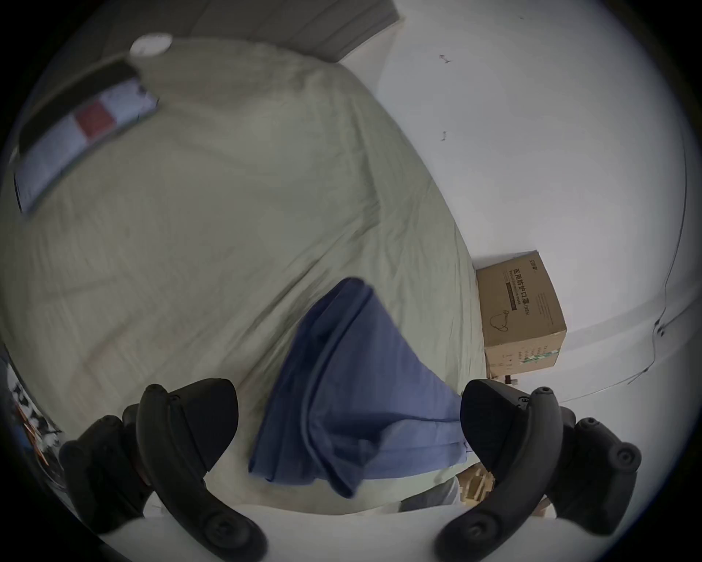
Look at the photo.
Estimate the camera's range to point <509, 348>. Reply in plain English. Relative to the camera, point <509, 348> sits at a depth of 89.4 centimetres.
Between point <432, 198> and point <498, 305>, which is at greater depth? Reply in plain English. Given point <432, 198> and point <498, 305>, the farther one from the lens is point <498, 305>.
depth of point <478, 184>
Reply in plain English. Point <478, 184> appears at a camera distance of 90.1 centimetres.
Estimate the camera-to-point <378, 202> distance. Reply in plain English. The camera sees point <378, 202> at a depth of 32.3 centimetres.
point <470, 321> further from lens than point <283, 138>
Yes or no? yes
